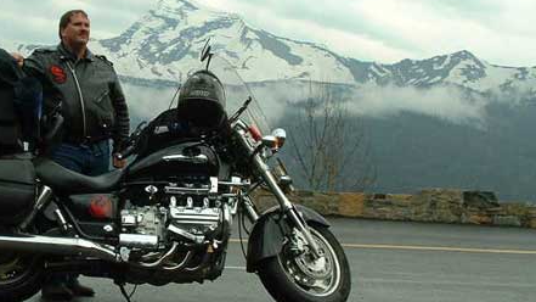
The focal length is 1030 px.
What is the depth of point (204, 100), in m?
6.270
